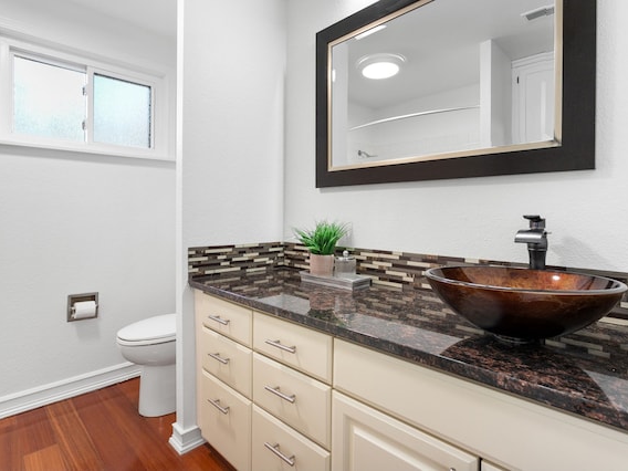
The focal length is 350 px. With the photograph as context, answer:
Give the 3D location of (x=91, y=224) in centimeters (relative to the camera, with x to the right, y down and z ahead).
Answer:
(-145, -7, 220)

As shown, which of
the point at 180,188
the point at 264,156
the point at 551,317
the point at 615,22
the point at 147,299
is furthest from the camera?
the point at 147,299

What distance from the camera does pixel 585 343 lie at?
858 millimetres

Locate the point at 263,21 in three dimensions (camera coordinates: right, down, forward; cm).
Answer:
(-28, -118, 191)

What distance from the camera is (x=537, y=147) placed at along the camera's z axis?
114 cm

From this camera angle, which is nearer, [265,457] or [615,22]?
[615,22]

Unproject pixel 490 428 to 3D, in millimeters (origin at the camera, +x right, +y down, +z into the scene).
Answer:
(355, 390, 720)

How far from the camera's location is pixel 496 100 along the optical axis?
124 centimetres

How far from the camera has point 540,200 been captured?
115 cm

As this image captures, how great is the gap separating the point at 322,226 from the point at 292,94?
2.71 ft

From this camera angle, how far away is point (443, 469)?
79cm

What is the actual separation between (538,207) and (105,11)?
2.71 m

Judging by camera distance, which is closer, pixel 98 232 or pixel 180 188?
pixel 180 188

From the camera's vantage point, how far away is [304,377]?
1.10 metres

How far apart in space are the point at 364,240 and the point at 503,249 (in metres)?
0.59

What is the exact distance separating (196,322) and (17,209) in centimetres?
130

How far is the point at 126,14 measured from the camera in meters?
2.24

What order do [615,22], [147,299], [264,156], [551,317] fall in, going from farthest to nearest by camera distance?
[147,299] > [264,156] > [615,22] > [551,317]

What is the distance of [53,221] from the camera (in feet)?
6.73

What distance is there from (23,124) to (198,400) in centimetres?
192

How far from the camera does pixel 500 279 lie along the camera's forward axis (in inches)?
43.2

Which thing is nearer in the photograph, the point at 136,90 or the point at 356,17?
the point at 356,17

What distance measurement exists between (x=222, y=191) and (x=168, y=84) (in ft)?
4.51
